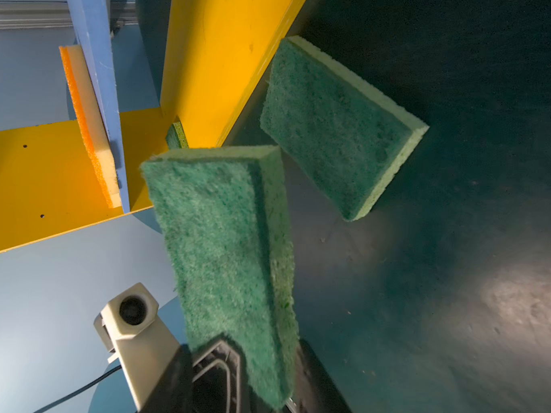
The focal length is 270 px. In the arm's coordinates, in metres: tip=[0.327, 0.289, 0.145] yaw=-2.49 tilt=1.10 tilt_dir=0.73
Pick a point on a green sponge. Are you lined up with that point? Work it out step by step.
Green sponge: at (346, 133)
Spot straight below the gripper: (451, 238)
Offset right in the image ≈ -0.064 m
Offset up in the image ≈ 0.040 m
Image right, in the arm's axes = (cos(yaw), sin(yaw)) = (cos(-2.49), sin(-2.49)) = (-0.795, -0.606)
Image up, in the arm's axes = (-sin(yaw), cos(yaw)) = (0.606, -0.795)
Move = offset right × image right + offset up × image up = -0.064 × (-0.795, -0.606) + 0.040 × (0.606, -0.795) = (0.075, 0.007) m
Target = tip + move = (0.327, 0.289) + (0.075, 0.007) = (0.402, 0.296) m
Distance to move = √(0.075² + 0.007²) = 0.075 m
Lined up (within 0.02 m)? 0.075 ≥ 0.02, so no
